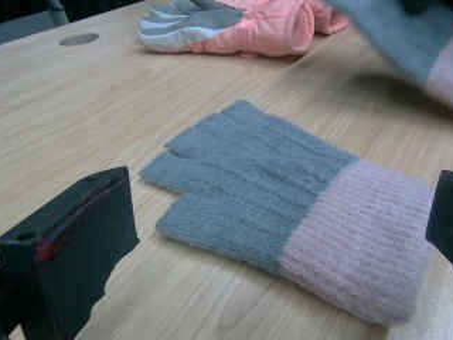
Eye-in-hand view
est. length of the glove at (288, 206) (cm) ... 15
